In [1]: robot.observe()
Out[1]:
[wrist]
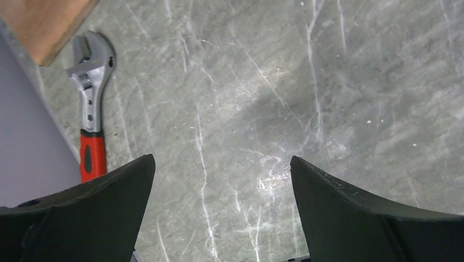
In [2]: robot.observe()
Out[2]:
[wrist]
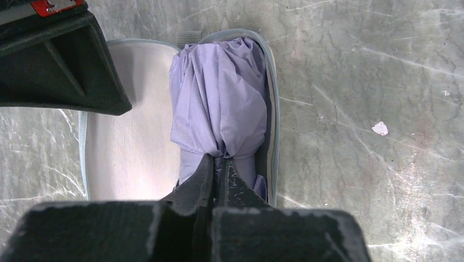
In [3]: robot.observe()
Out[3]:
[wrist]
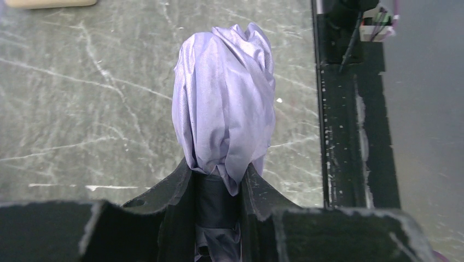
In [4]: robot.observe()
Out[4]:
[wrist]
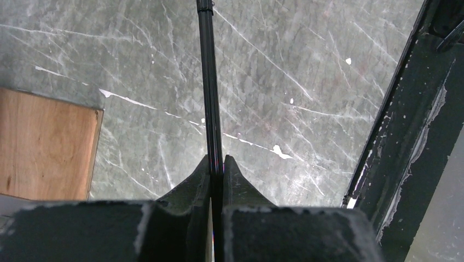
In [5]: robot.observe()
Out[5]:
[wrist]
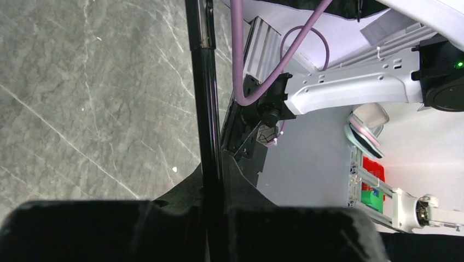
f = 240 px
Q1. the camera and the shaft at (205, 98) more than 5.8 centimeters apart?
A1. yes

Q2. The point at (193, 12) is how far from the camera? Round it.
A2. approx. 8 centimeters

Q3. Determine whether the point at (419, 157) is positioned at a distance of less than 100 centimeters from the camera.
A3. no

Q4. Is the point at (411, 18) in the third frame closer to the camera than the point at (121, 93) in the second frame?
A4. no

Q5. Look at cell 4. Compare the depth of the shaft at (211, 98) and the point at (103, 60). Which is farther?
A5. the point at (103, 60)

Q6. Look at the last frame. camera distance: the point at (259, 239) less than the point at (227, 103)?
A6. yes

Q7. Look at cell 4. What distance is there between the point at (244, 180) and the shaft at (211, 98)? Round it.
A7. approx. 4 centimeters

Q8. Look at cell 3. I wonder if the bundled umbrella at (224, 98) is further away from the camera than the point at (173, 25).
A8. no

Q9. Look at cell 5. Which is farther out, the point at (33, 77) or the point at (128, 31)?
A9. the point at (128, 31)

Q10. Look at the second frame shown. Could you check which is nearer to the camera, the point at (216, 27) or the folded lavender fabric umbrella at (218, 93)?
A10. the folded lavender fabric umbrella at (218, 93)

